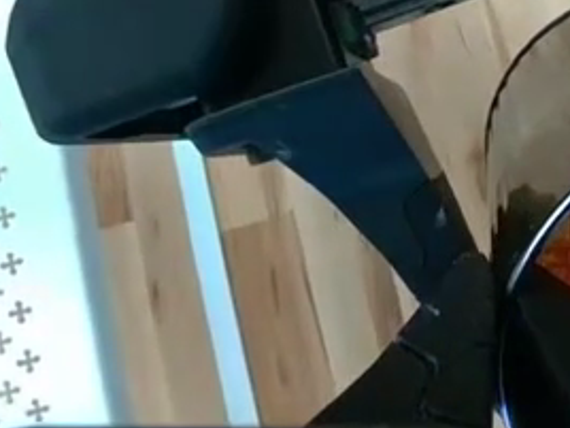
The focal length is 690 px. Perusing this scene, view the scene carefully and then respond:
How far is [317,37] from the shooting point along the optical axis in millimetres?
100

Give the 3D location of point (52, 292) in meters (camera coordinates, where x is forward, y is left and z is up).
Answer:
(0.236, 0.071, -0.024)

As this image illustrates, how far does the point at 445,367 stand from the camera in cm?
6.9

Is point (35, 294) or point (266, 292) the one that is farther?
point (266, 292)

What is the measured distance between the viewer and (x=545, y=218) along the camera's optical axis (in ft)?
0.268

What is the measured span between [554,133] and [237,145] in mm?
47

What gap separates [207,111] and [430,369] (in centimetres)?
5.6

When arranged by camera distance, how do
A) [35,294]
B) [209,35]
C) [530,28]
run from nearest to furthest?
[209,35] < [35,294] < [530,28]

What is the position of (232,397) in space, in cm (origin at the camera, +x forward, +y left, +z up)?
(37.8, 2.5, -9.5)

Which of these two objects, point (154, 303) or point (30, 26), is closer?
point (30, 26)

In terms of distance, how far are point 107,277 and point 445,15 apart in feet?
0.777

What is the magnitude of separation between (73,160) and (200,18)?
0.512ft

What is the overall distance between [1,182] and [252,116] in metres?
0.168

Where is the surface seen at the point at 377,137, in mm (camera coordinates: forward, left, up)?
(104, -14, 12)

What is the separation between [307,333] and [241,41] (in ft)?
0.942

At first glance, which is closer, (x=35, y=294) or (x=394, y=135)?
(x=394, y=135)

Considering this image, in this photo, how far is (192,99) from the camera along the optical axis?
102 millimetres

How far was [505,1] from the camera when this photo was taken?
36.8 centimetres

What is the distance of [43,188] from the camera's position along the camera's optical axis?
0.793 feet

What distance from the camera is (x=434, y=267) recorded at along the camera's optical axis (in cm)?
11.3

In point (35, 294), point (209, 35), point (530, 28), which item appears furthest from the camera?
point (530, 28)

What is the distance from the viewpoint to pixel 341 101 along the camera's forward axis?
0.100 metres

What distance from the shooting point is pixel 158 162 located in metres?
0.404
